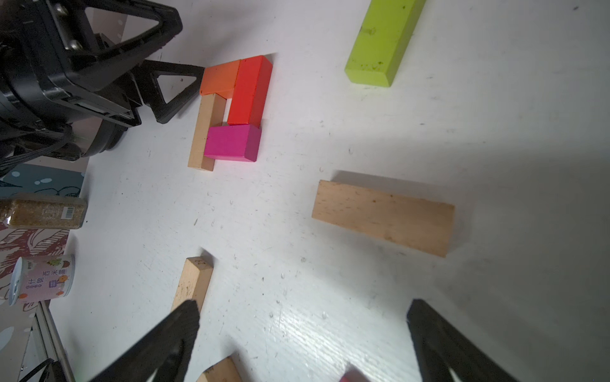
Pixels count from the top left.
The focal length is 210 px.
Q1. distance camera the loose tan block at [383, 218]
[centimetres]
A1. 11.8 centimetres or so.

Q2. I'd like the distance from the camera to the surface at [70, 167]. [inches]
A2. Maybe 19.5 inches.

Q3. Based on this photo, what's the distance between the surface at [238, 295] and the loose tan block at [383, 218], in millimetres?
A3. Roughly 138 millimetres in a straight line.

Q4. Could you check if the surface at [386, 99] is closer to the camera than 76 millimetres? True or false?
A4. False

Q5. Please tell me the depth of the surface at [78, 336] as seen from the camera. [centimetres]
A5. 34.6 centimetres or so.

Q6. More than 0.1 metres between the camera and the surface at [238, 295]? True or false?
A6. True

